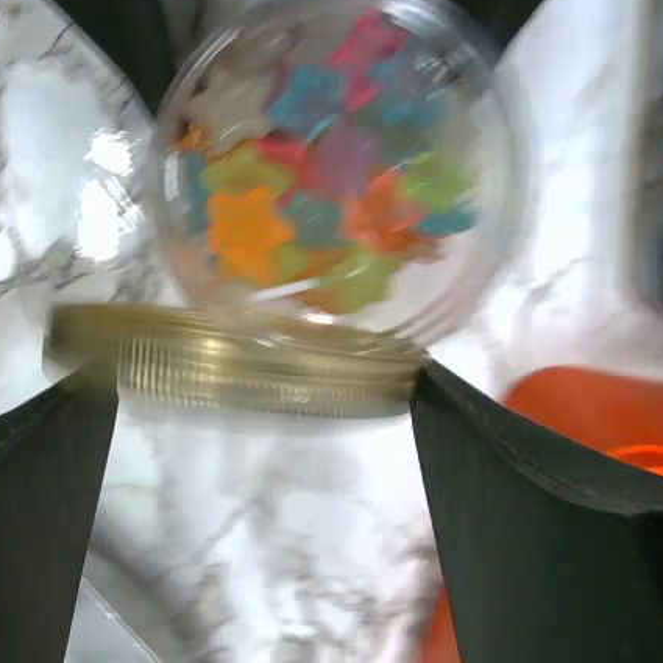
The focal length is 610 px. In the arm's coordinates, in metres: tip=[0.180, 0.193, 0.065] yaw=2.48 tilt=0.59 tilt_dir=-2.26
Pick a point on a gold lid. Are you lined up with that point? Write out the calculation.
Gold lid: at (370, 381)
Spot straight below the gripper: (261, 372)
Error right in the picture ≈ 0.025 m
Error up in the picture ≈ 0.003 m
Picture right, in the arm's axes = (cos(yaw), sin(yaw)) = (cos(2.48), sin(2.48)) = (-0.789, 0.614)
Picture up, in the arm's axes = (-sin(yaw), cos(yaw)) = (-0.614, -0.789)
Move = error right × picture right + error up × picture up = 0.025 × (-0.789, 0.614) + 0.003 × (-0.614, -0.789) = (-0.022, 0.013) m
New position = tip + move = (0.180, 0.193) + (-0.022, 0.013) = (0.158, 0.206) m
Distance to move = √((-0.022)² + 0.013²) = 0.026 m
Lined up (within 0.02 m)? 0.026 ≥ 0.02, so no
